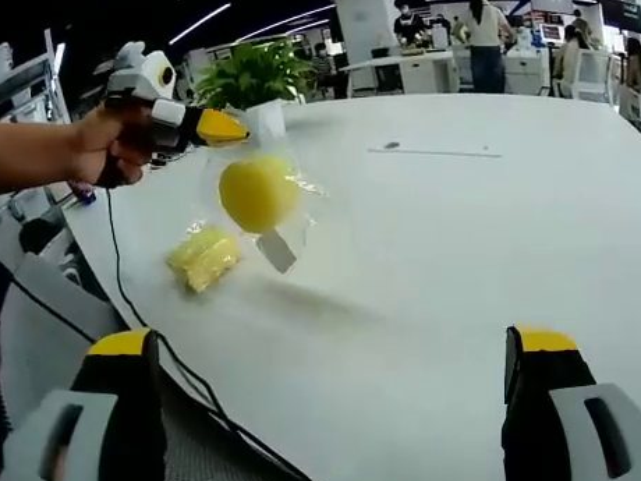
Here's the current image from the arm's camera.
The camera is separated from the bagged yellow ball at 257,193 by 26.1 cm.
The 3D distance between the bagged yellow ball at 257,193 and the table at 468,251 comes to 24.4 cm.
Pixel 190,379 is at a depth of 26.1 cm.
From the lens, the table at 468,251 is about 31.3 cm away.
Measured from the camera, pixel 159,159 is 110.3 cm away.
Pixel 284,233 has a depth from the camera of 28.4 cm.
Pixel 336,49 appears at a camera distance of 506.0 cm.
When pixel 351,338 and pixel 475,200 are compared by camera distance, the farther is pixel 475,200.
